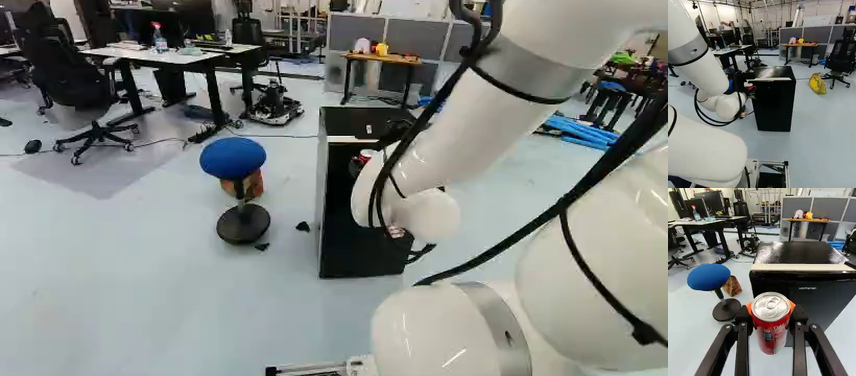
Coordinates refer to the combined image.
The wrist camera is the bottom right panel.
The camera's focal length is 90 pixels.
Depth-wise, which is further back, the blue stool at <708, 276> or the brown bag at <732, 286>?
The brown bag.
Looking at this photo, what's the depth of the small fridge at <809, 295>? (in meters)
Approximately 0.395 m.
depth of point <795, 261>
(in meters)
Approximately 0.422 m.
